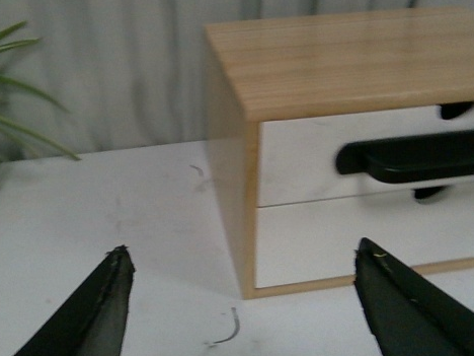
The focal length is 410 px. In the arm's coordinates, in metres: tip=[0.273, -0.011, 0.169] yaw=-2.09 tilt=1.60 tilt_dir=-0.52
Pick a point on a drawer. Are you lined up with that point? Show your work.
Drawer: at (298, 172)
Going straight down, the gripper lands: below the picture
Error right in the picture ≈ 0.073 m
Error up in the picture ≈ 0.198 m
Picture right, in the arm's axes = (cos(yaw), sin(yaw)) = (cos(-2.09), sin(-2.09)) = (-0.496, -0.868)
Picture up, in the arm's axes = (-sin(yaw), cos(yaw)) = (0.868, -0.496)
Move = error right × picture right + error up × picture up = 0.073 × (-0.496, -0.868) + 0.198 × (0.868, -0.496) = (0.136, -0.162) m
New position = tip + move = (0.273, -0.011) + (0.136, -0.162) = (0.409, -0.173) m
Distance to move = √(0.136² + (-0.162)²) = 0.212 m
Lined up (within 0.02 m)? 0.212 ≥ 0.02, so no
